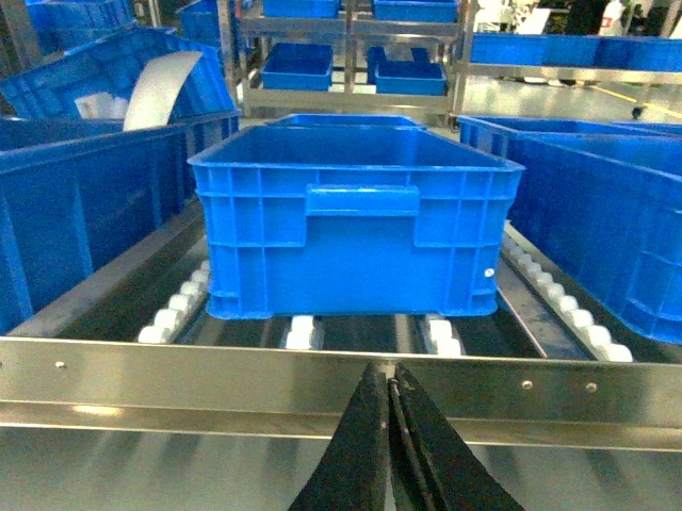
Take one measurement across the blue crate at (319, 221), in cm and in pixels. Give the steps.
True size ≈ 28.2 cm
Edges: (205, 223), (504, 218)
Size in pixels = √((504 - 205)² + (223 - 218)²) = 299 px
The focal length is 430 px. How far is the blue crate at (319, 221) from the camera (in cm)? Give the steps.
Depth = focal length × true size / size in pixels = 430 × 28.2 / 299 = 40.6 cm
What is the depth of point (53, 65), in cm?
90.2
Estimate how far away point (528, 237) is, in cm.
72.7
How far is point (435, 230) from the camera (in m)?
0.41
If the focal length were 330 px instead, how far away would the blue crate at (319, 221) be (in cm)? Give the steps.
Depth = focal length × true size / size in pixels = 330 × 28.2 / 299 = 31.1 cm
